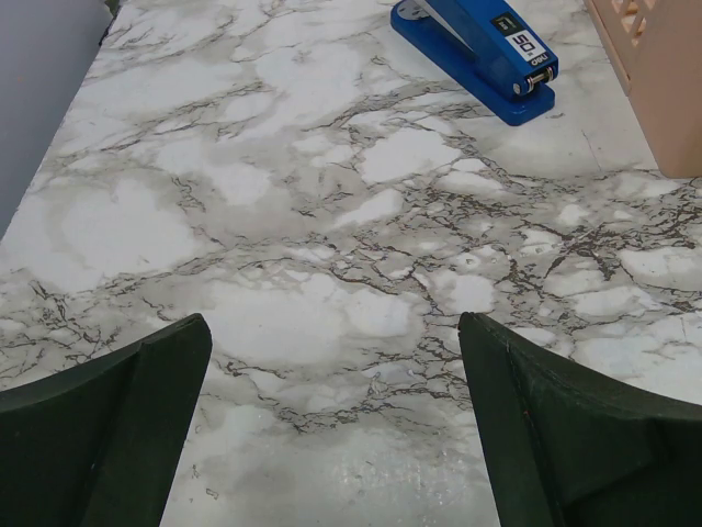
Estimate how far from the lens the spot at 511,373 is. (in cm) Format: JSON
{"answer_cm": 10.4}
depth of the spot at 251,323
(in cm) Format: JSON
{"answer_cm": 21.6}
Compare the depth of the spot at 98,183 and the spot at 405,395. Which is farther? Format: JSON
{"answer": "spot at 98,183"}
